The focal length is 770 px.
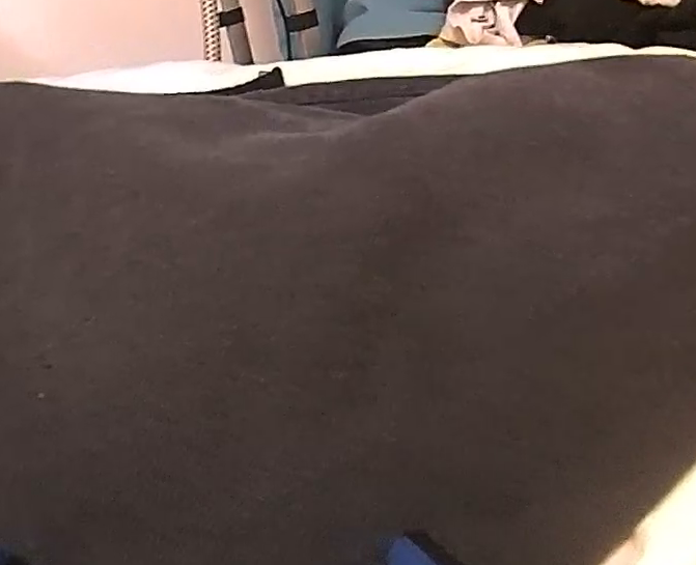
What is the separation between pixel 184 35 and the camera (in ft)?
5.002

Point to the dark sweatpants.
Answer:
[215, 321]

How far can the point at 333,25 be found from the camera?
4.082ft

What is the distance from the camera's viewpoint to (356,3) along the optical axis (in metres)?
1.249

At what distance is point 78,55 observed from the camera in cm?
160.2

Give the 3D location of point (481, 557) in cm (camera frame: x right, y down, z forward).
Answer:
(2.7, 5.1, 13.8)

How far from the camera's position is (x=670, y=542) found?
5.50 inches

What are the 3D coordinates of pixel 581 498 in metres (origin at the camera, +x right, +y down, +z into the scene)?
(0.048, 0.041, 0.144)

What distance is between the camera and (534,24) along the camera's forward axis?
948 millimetres

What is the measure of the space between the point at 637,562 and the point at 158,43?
1583mm

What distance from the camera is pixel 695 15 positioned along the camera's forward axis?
2.604ft

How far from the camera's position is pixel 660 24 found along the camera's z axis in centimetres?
84.3
